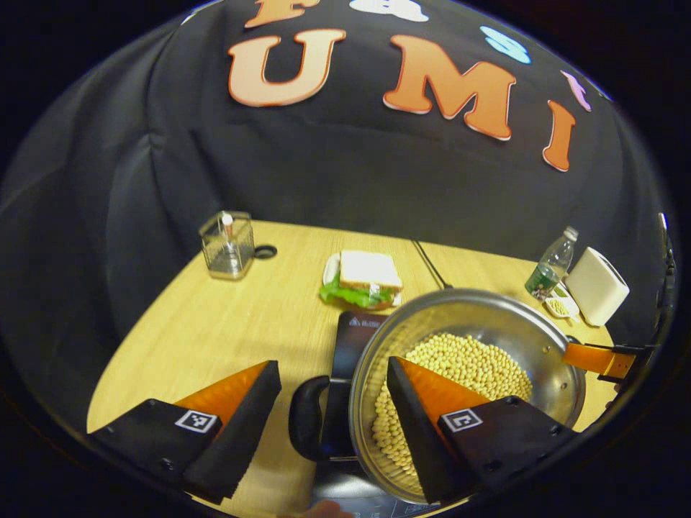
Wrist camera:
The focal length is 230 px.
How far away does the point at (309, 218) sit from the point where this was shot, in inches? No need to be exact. 21 in.
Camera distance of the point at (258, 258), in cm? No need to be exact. 40 cm.
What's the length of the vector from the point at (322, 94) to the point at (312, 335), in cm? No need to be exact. 46 cm.
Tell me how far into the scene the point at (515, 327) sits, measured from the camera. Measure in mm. 208 mm.
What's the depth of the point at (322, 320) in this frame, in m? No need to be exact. 0.30 m.
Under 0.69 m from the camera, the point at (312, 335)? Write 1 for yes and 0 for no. 1
